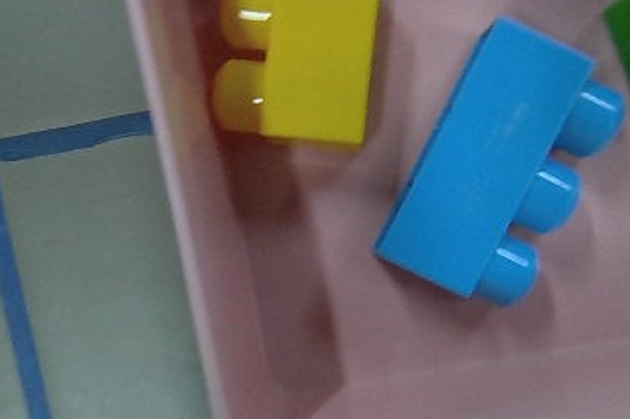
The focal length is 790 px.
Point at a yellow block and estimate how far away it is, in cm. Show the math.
Position in the image: (311, 14)
Edges: (229, 42), (373, 56)
Apparent size = sqrt((373 - 229)^2 + (56 - 42)^2) = 145 px
Actual size ≈ 5.6 cm
Depth = focal length * actual size / apparent size = 790 * 5.6 / 145 = 30.5 cm
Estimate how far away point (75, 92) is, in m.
0.333
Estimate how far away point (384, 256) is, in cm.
29.8
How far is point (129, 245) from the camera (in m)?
0.338
